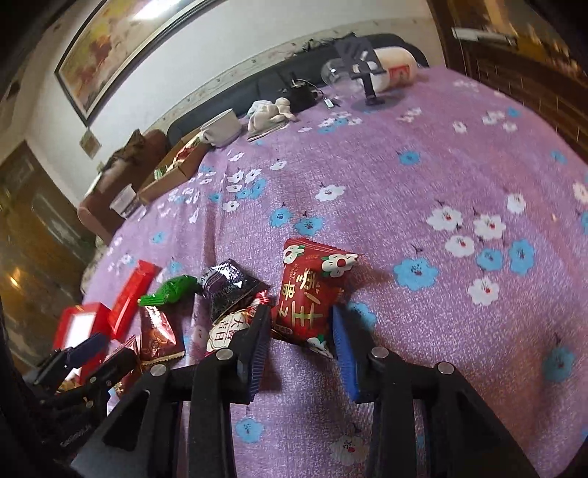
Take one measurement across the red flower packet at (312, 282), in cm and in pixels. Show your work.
True span ≈ 5.9 cm
Edge pixels: (296, 344), (323, 244)
Span in pixels = √((323 − 296)² + (344 − 244)²) = 104 px
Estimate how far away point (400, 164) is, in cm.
18.7
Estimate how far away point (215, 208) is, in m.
0.263
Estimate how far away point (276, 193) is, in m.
0.228
